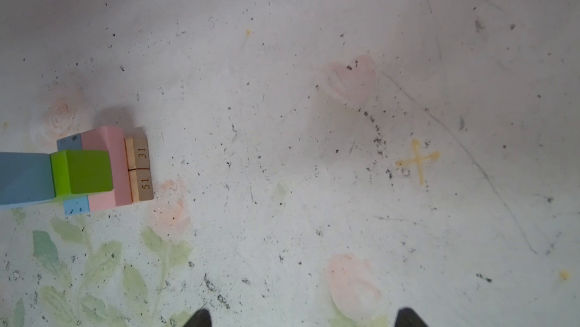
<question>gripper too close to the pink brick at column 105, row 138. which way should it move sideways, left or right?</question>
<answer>right</answer>
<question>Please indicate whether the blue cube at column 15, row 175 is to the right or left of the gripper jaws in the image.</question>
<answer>left</answer>
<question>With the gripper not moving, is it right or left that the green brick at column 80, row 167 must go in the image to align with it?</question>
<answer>right</answer>
